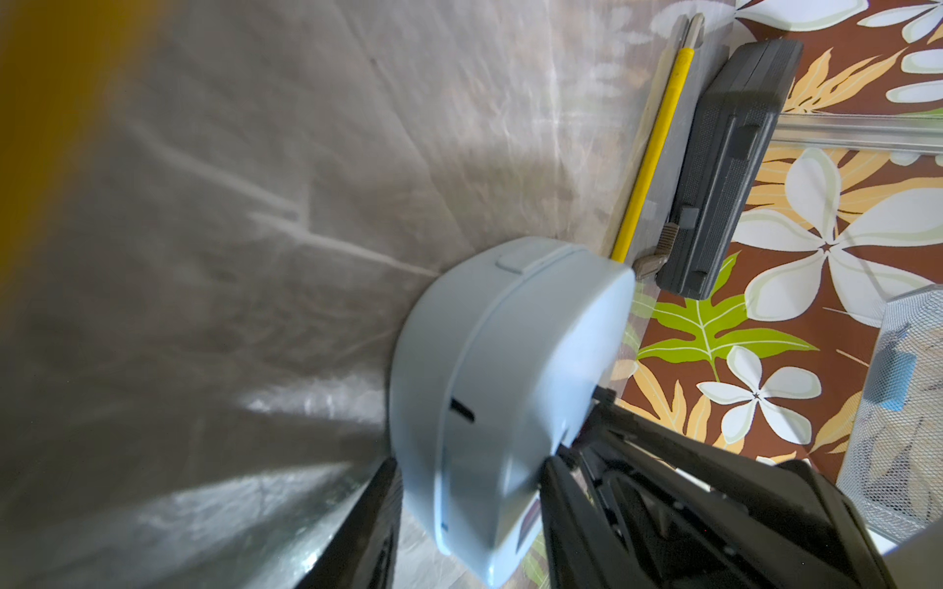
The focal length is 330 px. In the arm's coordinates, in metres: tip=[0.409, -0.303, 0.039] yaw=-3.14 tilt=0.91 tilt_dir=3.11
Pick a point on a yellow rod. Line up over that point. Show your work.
Yellow rod: at (685, 56)
Where the gripper would land: (469, 478)
Gap right in the image ~ 0.235 m
Gap up in the image ~ 0.114 m
Image right, in the arm's axes = (cos(yaw), sin(yaw)) = (cos(-3.14), sin(-3.14)) = (-1.000, -0.002)
Image up, in the arm's axes = (-sin(yaw), cos(yaw)) = (0.002, -1.000)
Move = gap right * image right + gap up * image up = 0.235 * (-1.000, -0.002) + 0.114 * (0.002, -1.000) = (-0.235, -0.114) m
Goal = tip + move = (0.409, -0.303) + (-0.235, -0.114) = (0.174, -0.417) m
Length of the move = sqrt((-0.235)**2 + (-0.114)**2) = 0.261 m
Lined up before moving (within 0.02 m)? 0.261 >= 0.02, so no
